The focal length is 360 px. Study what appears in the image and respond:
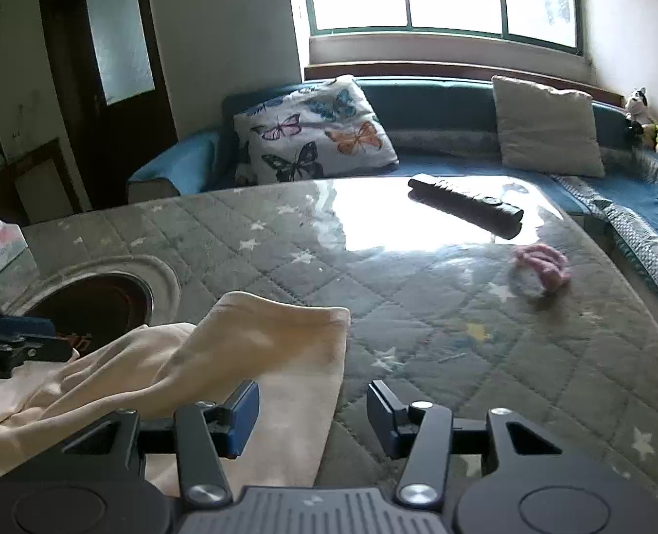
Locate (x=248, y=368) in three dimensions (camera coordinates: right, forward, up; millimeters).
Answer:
(-55, 235, -68)

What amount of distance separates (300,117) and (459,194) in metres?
1.220

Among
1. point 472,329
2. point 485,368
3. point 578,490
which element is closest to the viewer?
point 578,490

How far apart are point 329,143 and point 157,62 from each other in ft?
3.996

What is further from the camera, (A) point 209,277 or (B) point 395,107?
(B) point 395,107

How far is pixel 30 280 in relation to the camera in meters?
0.416

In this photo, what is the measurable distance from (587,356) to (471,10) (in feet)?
8.906

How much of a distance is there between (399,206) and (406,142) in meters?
1.377

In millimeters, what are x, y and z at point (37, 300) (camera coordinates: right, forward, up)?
(-392, 369, -35)

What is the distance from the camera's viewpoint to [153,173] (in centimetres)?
124.9

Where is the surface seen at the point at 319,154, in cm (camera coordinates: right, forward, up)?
(-3.7, 143.1, 46.0)

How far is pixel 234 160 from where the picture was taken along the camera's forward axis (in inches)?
67.93

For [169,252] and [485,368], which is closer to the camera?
[485,368]

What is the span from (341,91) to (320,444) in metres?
1.592

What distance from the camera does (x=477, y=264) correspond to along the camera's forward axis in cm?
33.8

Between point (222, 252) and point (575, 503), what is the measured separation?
0.398m

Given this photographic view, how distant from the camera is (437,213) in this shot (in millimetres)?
435

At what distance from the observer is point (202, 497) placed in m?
0.051

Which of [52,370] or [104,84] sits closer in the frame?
[52,370]

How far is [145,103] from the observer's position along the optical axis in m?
1.970

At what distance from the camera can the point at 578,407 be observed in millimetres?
190

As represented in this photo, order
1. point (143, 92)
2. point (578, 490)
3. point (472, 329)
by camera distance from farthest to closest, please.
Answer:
1. point (143, 92)
2. point (472, 329)
3. point (578, 490)

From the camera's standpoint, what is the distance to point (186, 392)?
20.3cm
